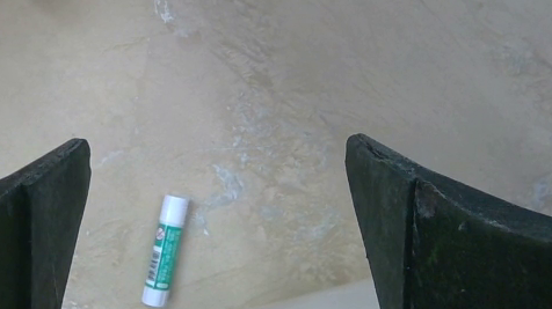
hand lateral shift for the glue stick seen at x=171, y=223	0.03 m to the left
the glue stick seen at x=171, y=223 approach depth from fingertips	0.06 m
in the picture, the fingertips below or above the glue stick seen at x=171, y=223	above
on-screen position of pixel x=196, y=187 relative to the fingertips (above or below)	below
